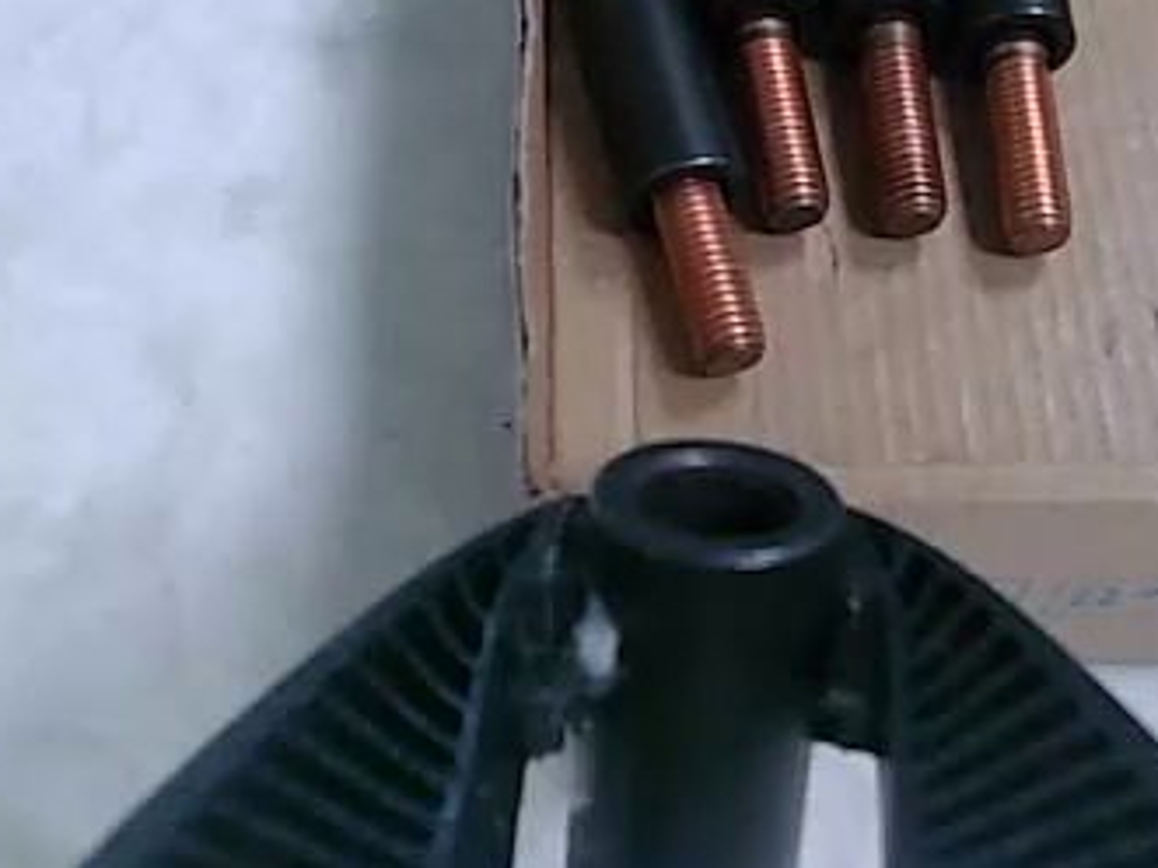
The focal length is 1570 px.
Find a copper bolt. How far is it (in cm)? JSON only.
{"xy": [708, 274], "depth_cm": 20.3}
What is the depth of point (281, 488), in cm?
19.6
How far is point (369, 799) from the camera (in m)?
0.094
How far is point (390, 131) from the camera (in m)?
0.224
